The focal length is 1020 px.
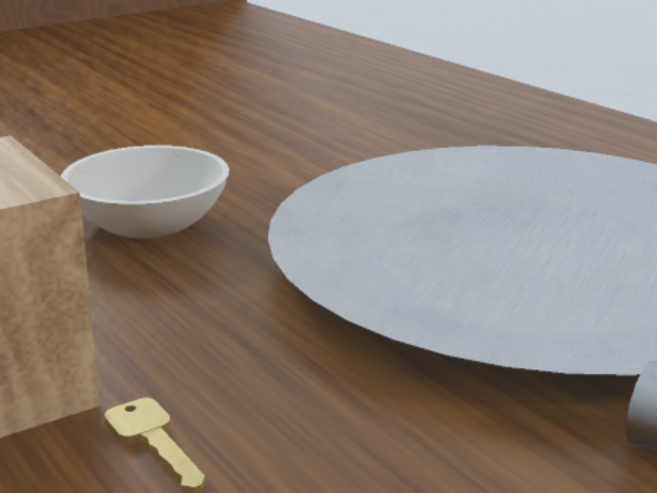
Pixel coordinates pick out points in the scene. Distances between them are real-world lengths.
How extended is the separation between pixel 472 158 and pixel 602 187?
6.8 centimetres

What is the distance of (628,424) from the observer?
32.2cm

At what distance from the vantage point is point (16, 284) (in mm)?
313

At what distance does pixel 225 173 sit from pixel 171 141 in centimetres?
13.7

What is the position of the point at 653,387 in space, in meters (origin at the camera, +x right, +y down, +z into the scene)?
(0.099, 0.043, 0.319)

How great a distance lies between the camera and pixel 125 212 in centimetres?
44.8

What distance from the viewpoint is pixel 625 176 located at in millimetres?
519

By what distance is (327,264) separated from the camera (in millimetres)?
424

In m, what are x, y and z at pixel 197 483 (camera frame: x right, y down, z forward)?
(-0.039, 0.071, 0.305)

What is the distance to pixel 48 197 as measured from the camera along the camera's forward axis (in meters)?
0.310

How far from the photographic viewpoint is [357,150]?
0.594 metres

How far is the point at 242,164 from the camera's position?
0.570 metres
